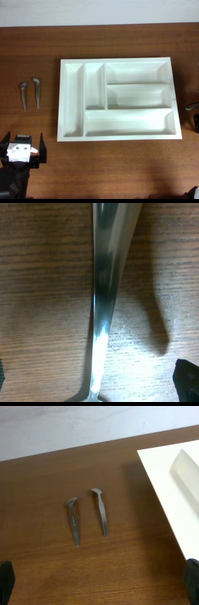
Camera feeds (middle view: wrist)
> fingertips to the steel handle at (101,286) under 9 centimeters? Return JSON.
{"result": true}
